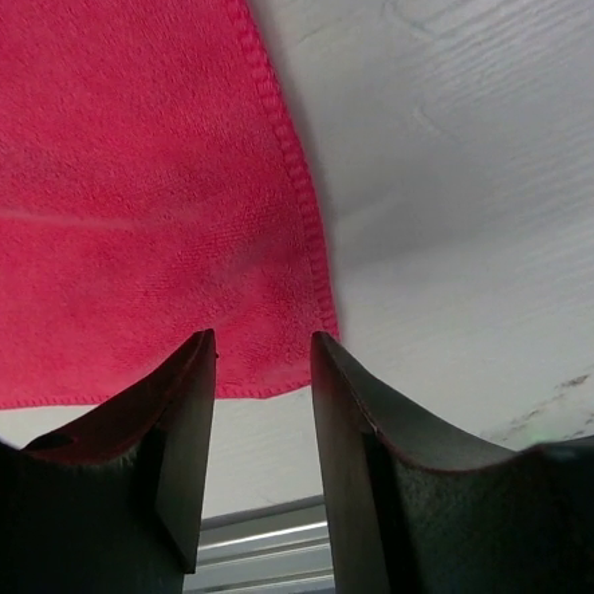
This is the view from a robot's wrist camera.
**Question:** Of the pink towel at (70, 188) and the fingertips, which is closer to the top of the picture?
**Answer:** the pink towel at (70, 188)

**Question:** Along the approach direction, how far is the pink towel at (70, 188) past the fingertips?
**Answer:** 4.1 centimetres

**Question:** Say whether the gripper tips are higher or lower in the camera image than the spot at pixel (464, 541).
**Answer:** higher

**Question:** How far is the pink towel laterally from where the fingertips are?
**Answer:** 5.8 centimetres to the left

